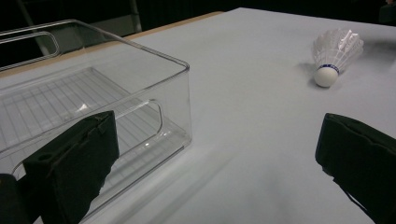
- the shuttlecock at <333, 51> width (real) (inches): 3.1
